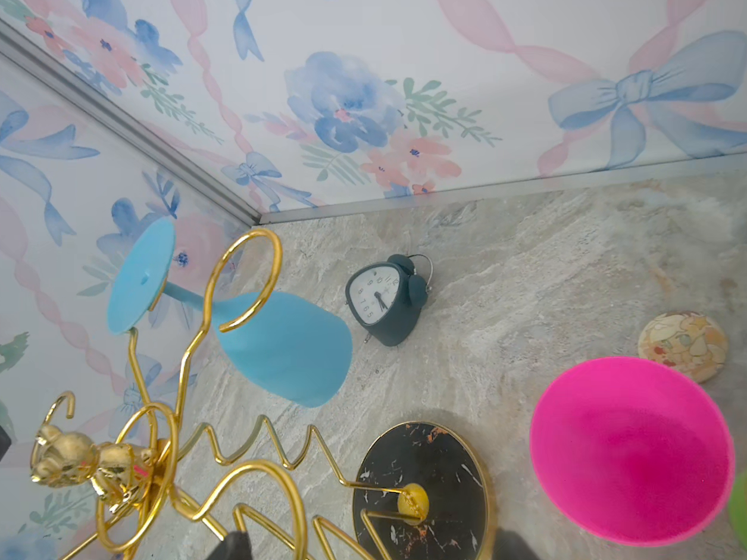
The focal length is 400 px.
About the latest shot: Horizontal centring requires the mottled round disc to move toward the left.
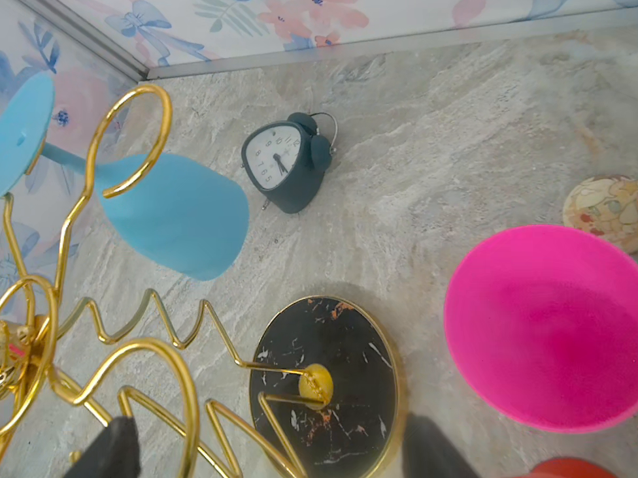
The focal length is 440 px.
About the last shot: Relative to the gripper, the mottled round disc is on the right.
